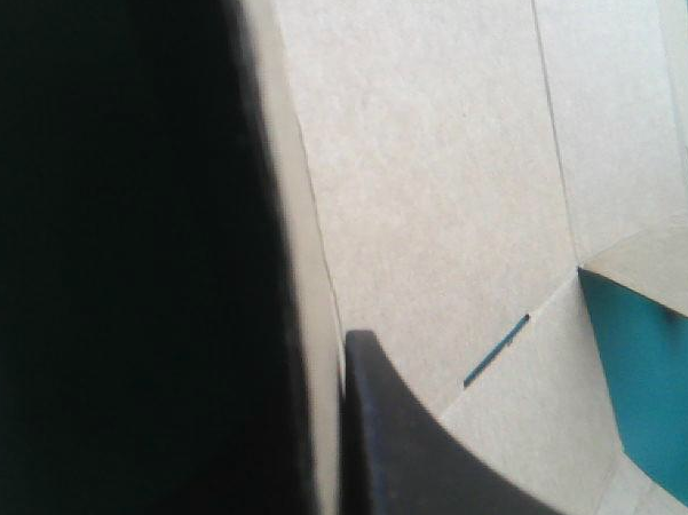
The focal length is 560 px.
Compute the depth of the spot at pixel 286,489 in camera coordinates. 6.7 cm
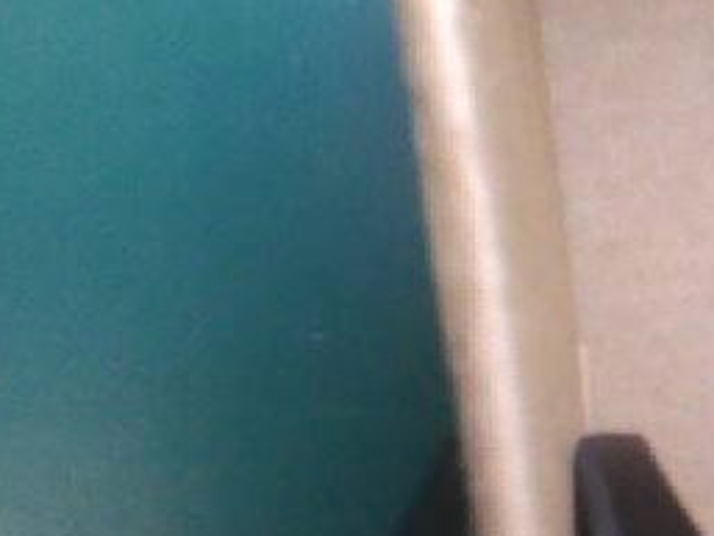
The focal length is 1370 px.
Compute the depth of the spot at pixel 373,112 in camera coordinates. 17.6 cm
